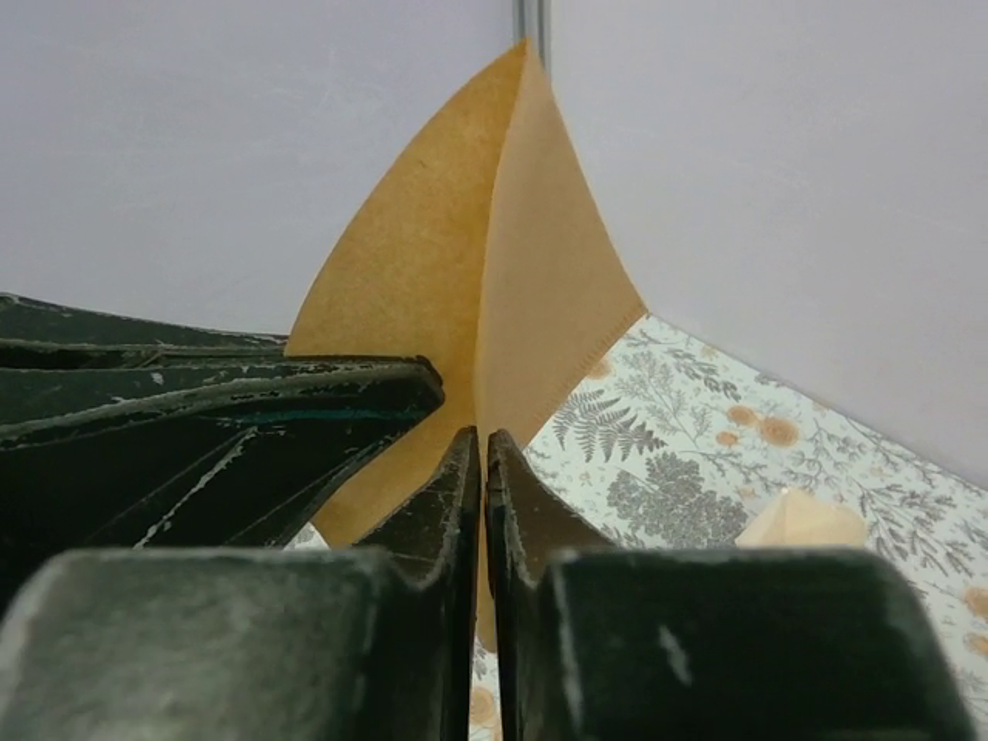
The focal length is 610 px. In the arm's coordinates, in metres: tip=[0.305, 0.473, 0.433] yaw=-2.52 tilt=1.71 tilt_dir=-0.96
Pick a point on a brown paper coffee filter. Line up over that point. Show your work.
Brown paper coffee filter: pixel (474, 263)
Going straight down, the gripper lands at: (482, 443)
Offset right in the image ~ 0.002 m
Offset up in the image ~ 0.005 m
Image right, in the arm's axes = (cos(yaw), sin(yaw)) = (cos(-2.52), sin(-2.52)) = (-0.813, -0.582)
Image up, in the arm's axes = (-sin(yaw), cos(yaw)) = (0.582, -0.813)
Move = offset right * image right + offset up * image up = 0.002 * (-0.813, -0.582) + 0.005 * (0.582, -0.813) = (0.001, -0.005) m
Target = tip + move = (0.305, 0.473) + (0.001, -0.005) = (0.306, 0.468) m
Length of the move = sqrt(0.001**2 + (-0.005)**2) = 0.005 m
Lined up already (within 0.02 m)? 0.005 < 0.02, so yes
